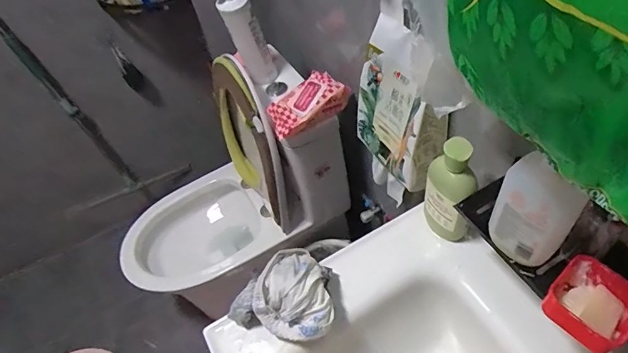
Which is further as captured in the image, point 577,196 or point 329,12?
point 329,12

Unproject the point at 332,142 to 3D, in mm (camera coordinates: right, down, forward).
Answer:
(51, -85, 1032)

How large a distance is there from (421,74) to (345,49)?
32.26 inches

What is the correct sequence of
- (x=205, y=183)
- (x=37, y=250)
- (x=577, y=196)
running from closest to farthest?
(x=577, y=196) → (x=205, y=183) → (x=37, y=250)

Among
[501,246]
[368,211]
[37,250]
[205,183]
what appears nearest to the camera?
[501,246]

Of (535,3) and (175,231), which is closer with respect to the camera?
(535,3)

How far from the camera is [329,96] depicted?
0.924 meters

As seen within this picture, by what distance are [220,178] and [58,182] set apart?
25.13 inches

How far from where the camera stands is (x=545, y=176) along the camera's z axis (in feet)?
1.377

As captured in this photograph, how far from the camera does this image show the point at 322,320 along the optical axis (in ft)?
1.937

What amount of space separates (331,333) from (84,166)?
51.02 inches

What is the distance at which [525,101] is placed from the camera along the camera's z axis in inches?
10.00

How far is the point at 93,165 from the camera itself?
159.7 cm

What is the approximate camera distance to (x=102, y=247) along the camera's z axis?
1.702 m

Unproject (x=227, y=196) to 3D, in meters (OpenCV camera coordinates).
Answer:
(-0.289, 0.070, 1.458)

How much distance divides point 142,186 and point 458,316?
1390mm

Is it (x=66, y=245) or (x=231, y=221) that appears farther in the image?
(x=66, y=245)

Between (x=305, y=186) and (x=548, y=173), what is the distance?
0.755 meters

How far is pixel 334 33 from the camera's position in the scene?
117.3cm

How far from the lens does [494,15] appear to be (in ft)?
0.727

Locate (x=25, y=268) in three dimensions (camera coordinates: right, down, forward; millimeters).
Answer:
(-1029, 338, 1626)

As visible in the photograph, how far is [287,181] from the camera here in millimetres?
1092

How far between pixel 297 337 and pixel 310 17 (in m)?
0.890
